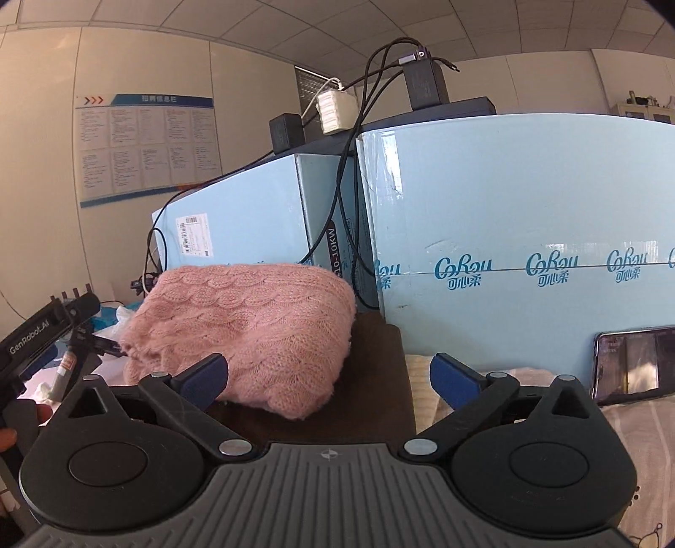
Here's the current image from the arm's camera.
Q1. Point to the blue-edged notice board, then give the depth in centimeters.
A1. (146, 146), 184 cm

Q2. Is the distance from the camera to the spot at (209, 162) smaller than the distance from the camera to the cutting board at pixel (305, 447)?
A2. I can't see the cutting board here.

Q3. Tell me the distance from the camera to the spot at (206, 151). Roughly is fine.
A3. 226 cm.

Q4. Under 20 cm from the camera, the spot at (389, 342)?
A4. No.

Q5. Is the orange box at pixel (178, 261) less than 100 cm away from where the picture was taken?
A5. I can't see the orange box here.

